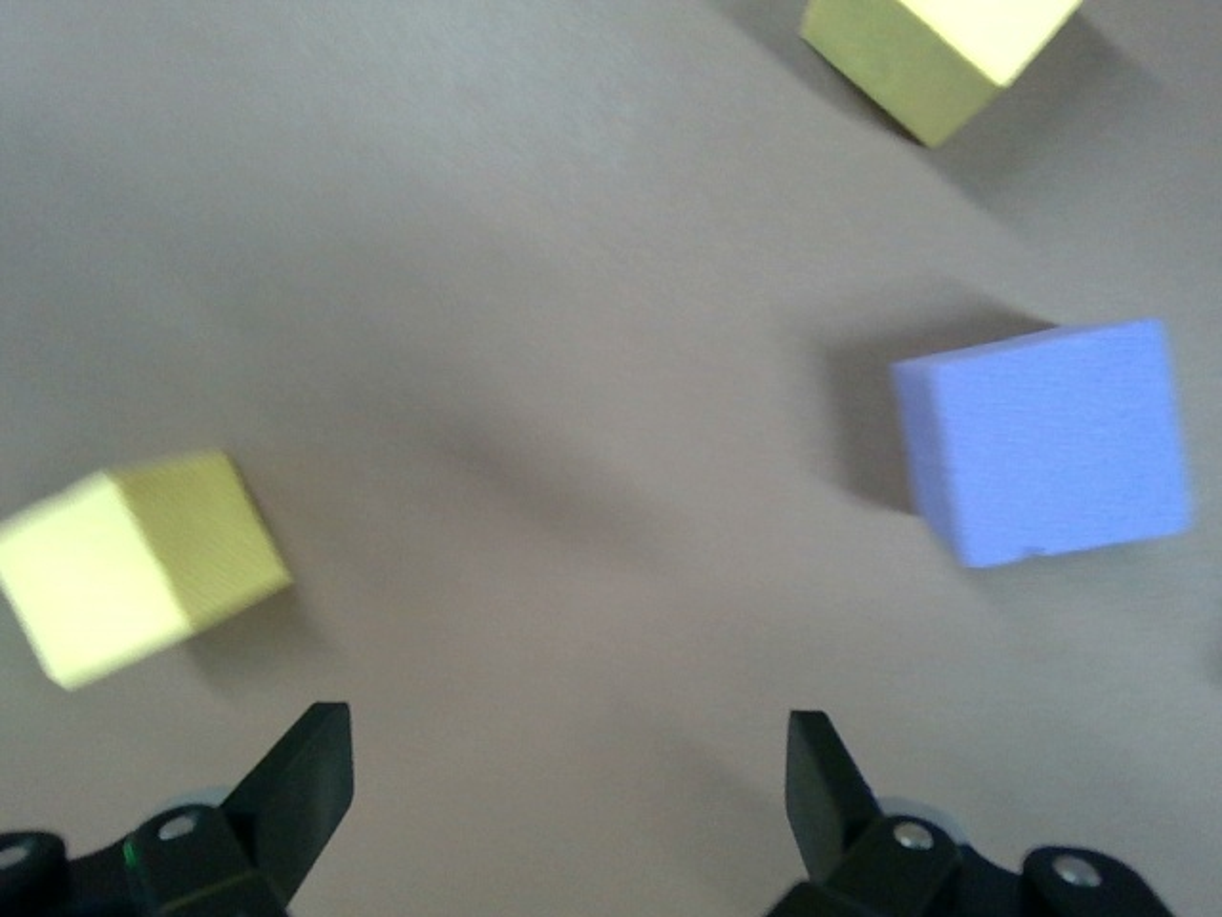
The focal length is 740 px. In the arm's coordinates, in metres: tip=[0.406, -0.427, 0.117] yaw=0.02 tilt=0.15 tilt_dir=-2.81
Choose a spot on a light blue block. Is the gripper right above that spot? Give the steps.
Light blue block: at (1045, 449)
Where the gripper would land: (635, 584)
Gap right in the picture ≈ 0.121 m
Gap up in the picture ≈ 0.059 m
Picture right, in the arm's axes = (cos(yaw), sin(yaw)) = (cos(0.02), sin(0.02)) = (1.000, 0.020)
Picture up, in the arm's axes = (-sin(yaw), cos(yaw)) = (-0.020, 1.000)
Move = gap right · picture right + gap up · picture up = 0.121 · (1.000, 0.020) + 0.059 · (-0.020, 1.000) = (0.120, 0.061) m
Goal = tip + move = (0.406, -0.427) + (0.120, 0.061) = (0.526, -0.366) m
Distance to move = √(0.120² + 0.061²) = 0.135 m
Lined up (within 0.02 m)? 0.135 ≥ 0.02, so no
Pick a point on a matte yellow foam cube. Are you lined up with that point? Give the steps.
Matte yellow foam cube: at (142, 554)
Where the gripper would land: (635, 584)
Gap right in the picture ≈ -0.163 m
Gap up in the picture ≈ 0.024 m
Picture right, in the arm's axes = (cos(yaw), sin(yaw)) = (cos(0.02), sin(0.02)) = (1.000, 0.020)
Picture up, in the arm's axes = (-sin(yaw), cos(yaw)) = (-0.020, 1.000)
Move = gap right · picture right + gap up · picture up = -0.163 · (1.000, 0.020) + 0.024 · (-0.020, 1.000) = (-0.163, 0.021) m
Goal = tip + move = (0.406, -0.427) + (-0.163, 0.021) = (0.243, -0.406) m
Distance to move = √((-0.163)² + 0.021²) = 0.164 m
Lined up (within 0.02 m)? 0.164 ≥ 0.02, so no
